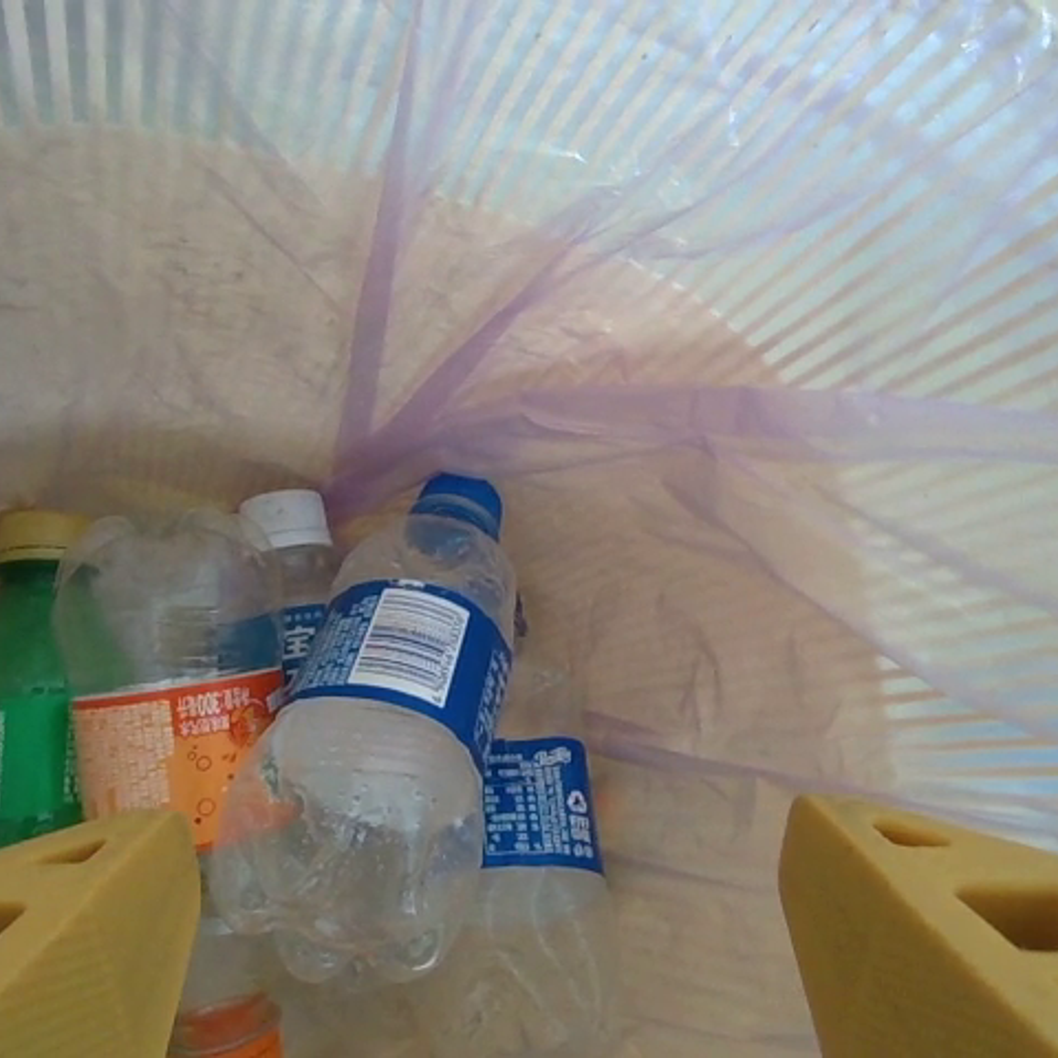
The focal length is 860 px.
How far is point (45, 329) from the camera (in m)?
0.21
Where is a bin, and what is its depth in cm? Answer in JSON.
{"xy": [787, 296], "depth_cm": 18.8}
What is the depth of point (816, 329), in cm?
18.9
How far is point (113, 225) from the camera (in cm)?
18.1
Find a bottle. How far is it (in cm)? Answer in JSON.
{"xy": [353, 858], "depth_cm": 19.1}
